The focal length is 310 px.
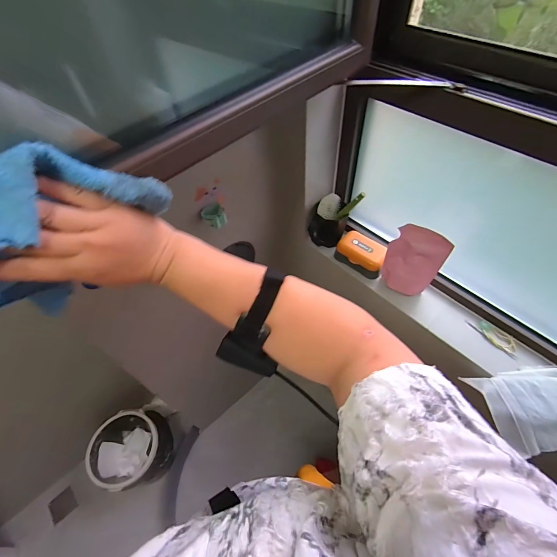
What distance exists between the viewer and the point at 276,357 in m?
0.319

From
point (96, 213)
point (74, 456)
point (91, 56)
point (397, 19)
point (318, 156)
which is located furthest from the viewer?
point (74, 456)

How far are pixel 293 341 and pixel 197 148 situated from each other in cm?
23.9

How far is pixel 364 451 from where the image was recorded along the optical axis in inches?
8.65

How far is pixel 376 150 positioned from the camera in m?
1.391

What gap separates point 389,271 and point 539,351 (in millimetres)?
331

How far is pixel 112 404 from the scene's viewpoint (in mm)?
1365

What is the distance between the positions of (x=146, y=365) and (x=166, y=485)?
0.499m

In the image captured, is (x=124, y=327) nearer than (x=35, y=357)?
No

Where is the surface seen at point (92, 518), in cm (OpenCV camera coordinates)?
(-70.8, 91.4, 118.5)

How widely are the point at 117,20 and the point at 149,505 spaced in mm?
1660

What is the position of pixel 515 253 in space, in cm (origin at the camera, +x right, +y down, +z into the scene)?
(77.8, -8.1, 102.4)

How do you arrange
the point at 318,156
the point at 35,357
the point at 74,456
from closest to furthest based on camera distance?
1. the point at 318,156
2. the point at 35,357
3. the point at 74,456

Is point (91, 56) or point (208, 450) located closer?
point (91, 56)

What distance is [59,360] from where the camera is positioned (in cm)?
124.6

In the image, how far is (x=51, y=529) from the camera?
122.3 cm

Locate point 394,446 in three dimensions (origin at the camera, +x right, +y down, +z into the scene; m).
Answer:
(0.078, 0.113, 0.210)

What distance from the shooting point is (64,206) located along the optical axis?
263 millimetres

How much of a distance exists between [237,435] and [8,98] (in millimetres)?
1353

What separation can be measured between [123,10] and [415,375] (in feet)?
3.887

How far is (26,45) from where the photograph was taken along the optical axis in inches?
37.74

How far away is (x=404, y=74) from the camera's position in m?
0.504

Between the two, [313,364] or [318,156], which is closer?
[313,364]
